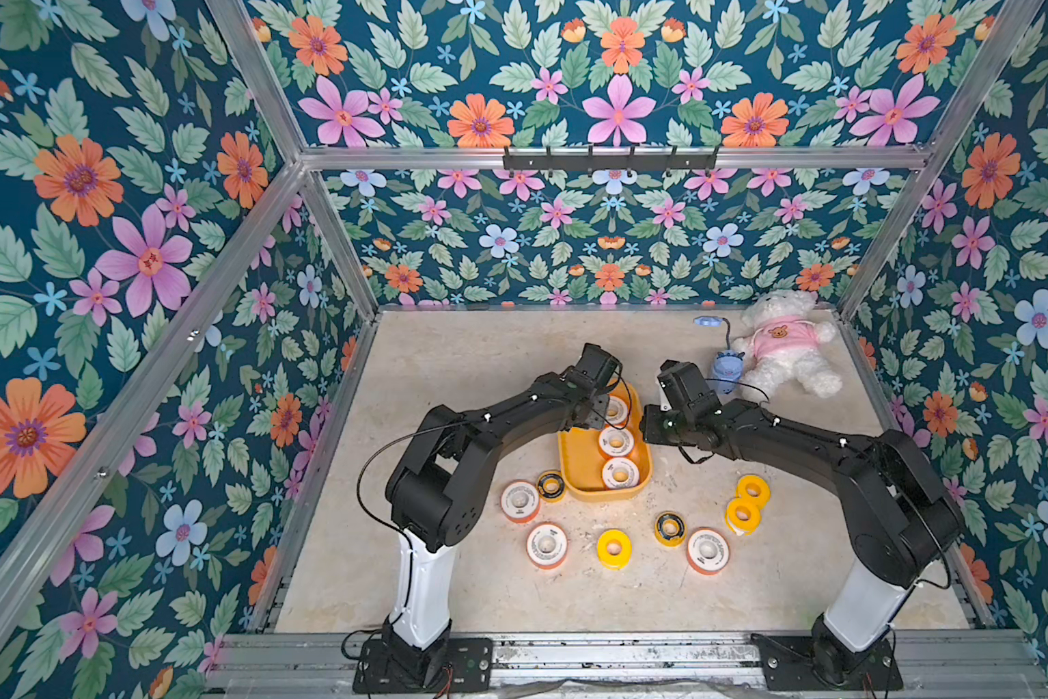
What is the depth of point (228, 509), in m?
0.800
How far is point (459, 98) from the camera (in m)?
0.876
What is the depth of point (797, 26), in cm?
79.0
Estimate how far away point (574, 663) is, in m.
0.765
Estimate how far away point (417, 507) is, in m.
0.527
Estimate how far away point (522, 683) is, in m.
0.740
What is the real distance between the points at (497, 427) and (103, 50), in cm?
63.9
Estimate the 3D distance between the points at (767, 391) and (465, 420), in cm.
66.6
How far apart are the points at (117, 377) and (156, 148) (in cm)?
30.5
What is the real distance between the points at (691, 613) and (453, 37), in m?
0.995
